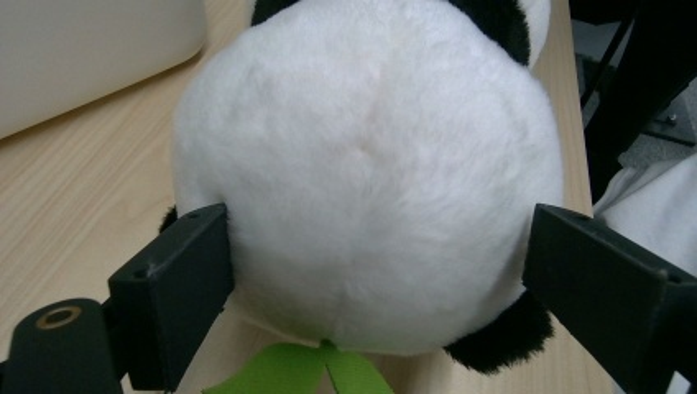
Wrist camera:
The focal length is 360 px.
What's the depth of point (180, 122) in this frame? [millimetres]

91 mm.

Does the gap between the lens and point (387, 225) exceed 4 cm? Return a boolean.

True

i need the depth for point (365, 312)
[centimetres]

7.9 cm.

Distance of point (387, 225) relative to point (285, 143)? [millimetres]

28 mm.

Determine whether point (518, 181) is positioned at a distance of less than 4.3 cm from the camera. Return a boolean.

False

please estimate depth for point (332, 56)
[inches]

3.6 in.

